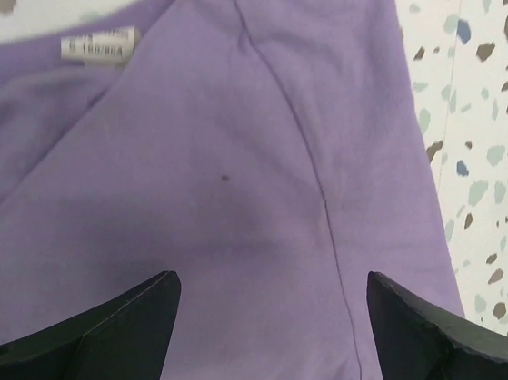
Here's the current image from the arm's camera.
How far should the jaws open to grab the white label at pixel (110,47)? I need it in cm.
1.2 centimeters
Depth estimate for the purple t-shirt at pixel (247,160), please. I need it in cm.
18.0 centimeters
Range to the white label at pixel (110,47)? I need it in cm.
14.3 centimeters
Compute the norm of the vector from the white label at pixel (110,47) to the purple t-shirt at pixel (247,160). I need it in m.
0.075 meters
